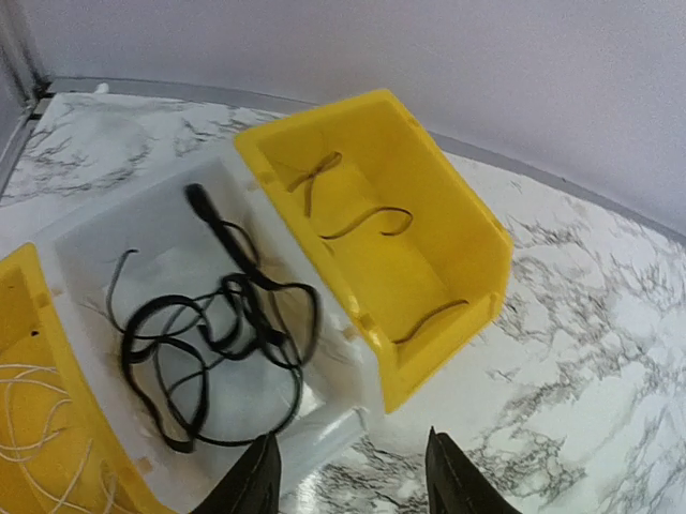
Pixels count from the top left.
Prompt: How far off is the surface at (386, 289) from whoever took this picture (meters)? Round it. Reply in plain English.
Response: It's about 0.26 m away.

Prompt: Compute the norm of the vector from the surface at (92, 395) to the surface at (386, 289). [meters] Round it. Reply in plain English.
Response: The distance is about 0.20 m.

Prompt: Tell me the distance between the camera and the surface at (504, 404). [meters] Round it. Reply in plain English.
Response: Roughly 0.26 m.

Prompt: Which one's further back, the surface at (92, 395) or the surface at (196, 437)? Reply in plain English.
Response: I think the surface at (196, 437).

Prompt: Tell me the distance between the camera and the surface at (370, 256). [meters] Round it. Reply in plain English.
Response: It's 0.27 m away.

